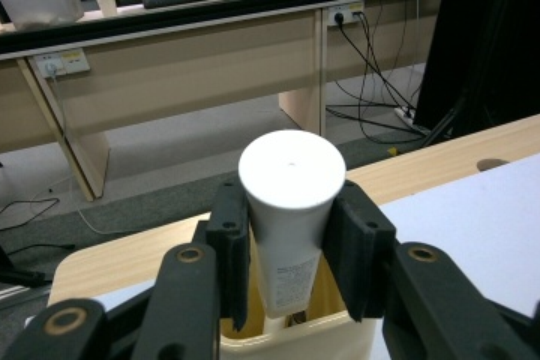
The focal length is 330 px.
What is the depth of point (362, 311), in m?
0.080
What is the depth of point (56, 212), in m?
1.624
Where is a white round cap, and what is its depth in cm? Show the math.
Location: (291, 161)
Edges: (239, 170), (345, 170)
Apparent span = 345 − 239 = 106 px
True span ≈ 2.9 cm
Depth = focal length × true span / apparent span = 330 × 2.9 / 106 = 9.0 cm
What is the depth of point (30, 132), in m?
1.433
